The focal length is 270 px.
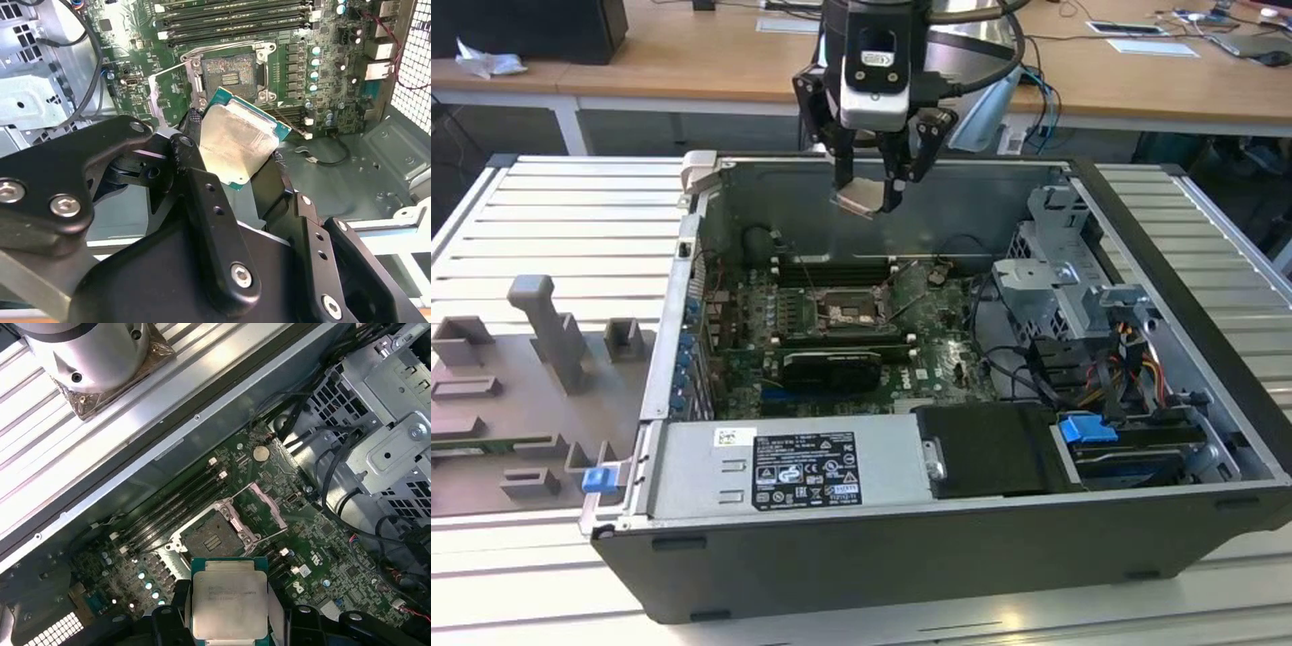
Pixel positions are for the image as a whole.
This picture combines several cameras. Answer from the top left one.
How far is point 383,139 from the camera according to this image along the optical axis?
0.263 m

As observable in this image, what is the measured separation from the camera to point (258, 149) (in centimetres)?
14.4

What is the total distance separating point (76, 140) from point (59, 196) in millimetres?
25

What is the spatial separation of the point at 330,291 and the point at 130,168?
0.253 ft

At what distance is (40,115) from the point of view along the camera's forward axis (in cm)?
24.2

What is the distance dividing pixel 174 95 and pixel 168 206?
24.0cm

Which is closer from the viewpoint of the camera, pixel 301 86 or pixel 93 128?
pixel 93 128

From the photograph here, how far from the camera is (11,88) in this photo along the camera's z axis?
0.227 metres

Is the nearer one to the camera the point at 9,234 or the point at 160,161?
the point at 9,234

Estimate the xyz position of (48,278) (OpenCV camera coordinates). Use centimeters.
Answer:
(-3.4, 2.4, 5.4)

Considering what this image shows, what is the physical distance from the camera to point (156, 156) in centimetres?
10.4

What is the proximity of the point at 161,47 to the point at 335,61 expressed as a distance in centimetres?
18.8

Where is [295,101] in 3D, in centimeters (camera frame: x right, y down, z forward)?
(9.7, -7.0, 31.5)

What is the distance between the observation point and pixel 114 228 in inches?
9.98

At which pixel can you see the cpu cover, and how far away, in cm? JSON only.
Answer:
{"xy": [165, 94], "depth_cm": 31.4}

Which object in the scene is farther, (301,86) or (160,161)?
(301,86)

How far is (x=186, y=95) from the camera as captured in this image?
0.314 metres

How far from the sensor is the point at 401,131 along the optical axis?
0.253m
